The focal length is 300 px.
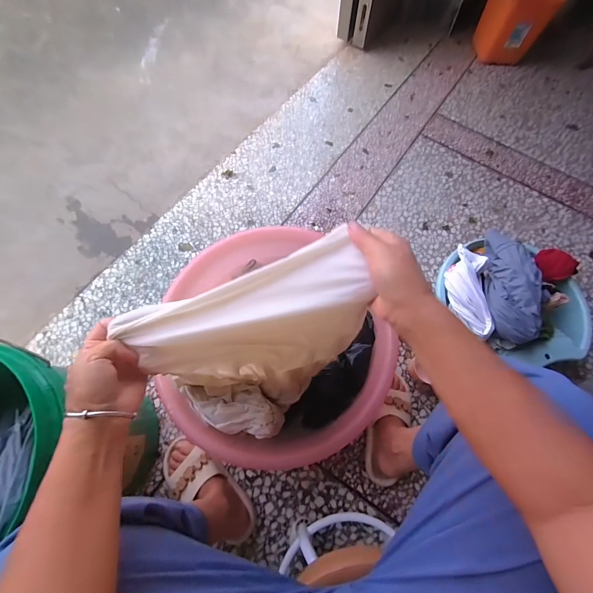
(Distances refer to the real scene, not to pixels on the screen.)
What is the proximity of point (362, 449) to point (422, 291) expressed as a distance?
0.559 m

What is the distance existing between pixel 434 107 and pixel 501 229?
1.901 ft

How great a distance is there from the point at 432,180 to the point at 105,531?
112.5cm

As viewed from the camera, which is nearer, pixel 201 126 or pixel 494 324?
pixel 494 324

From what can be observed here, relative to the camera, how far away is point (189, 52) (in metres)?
1.270

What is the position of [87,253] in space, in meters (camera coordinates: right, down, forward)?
(-0.594, -0.127, 0.882)

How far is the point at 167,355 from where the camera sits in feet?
1.183

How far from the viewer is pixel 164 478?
67.6cm

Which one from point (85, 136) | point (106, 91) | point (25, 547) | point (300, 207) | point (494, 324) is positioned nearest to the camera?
point (25, 547)

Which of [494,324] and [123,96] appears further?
[123,96]

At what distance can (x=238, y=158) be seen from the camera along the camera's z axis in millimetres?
1004

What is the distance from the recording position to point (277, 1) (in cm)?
141.1

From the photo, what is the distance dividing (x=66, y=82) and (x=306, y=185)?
106.3 cm

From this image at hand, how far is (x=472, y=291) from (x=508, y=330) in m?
0.105

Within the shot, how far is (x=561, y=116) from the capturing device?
3.625 feet

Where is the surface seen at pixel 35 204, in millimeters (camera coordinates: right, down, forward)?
(-798, -285, 954)

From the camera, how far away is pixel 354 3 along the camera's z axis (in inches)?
44.08

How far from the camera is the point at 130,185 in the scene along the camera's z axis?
0.978 metres

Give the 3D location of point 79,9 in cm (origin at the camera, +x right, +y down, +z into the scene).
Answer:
(-100.7, -133.7, 140.4)

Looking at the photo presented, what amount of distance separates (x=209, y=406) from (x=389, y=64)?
1.450 metres

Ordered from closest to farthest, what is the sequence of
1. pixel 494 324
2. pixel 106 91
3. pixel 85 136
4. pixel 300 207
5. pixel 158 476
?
pixel 494 324
pixel 158 476
pixel 300 207
pixel 85 136
pixel 106 91

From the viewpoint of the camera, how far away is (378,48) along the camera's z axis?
4.082 ft

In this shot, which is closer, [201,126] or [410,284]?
[410,284]
